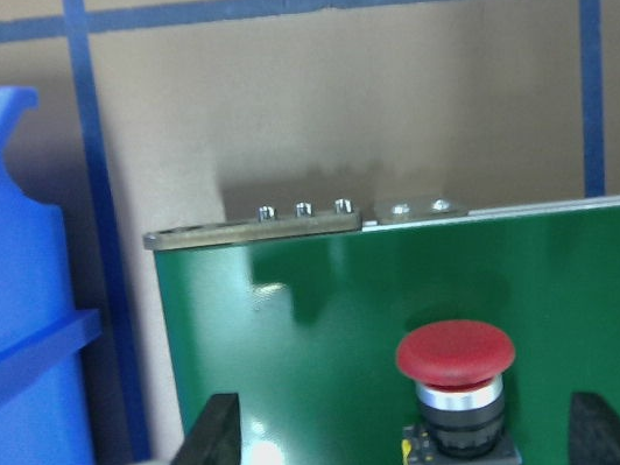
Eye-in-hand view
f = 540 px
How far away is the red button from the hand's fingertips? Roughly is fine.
Approximately 0.04 meters

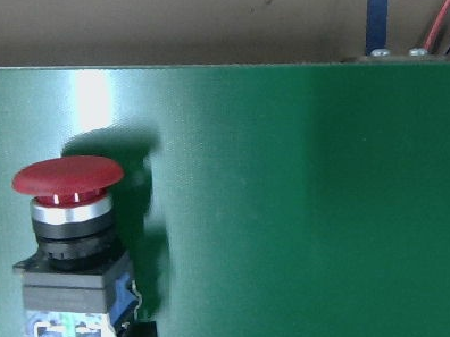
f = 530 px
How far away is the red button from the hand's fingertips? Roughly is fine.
Approximately 0.11 meters

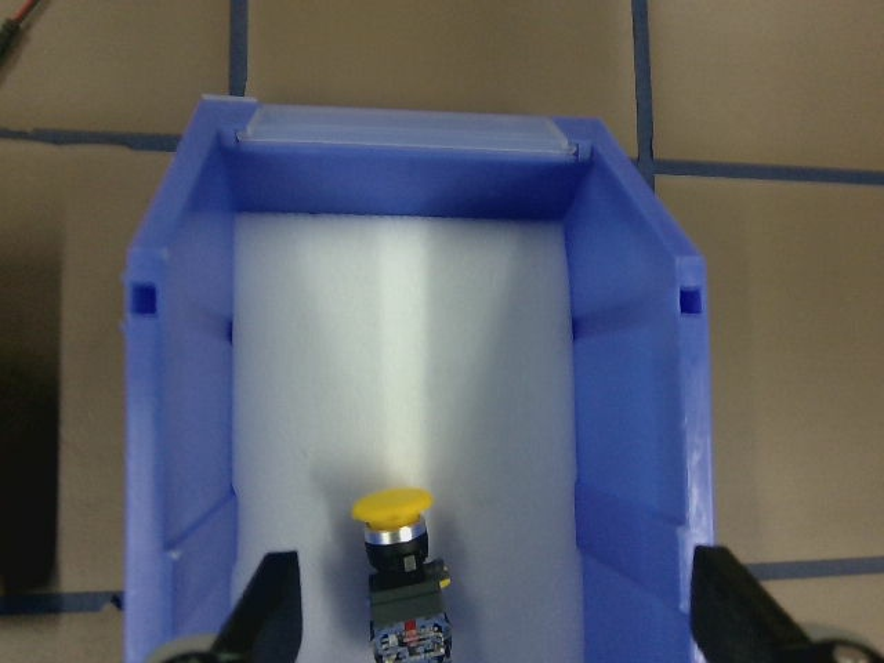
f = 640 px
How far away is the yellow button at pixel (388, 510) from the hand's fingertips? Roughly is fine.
Approximately 0.13 meters

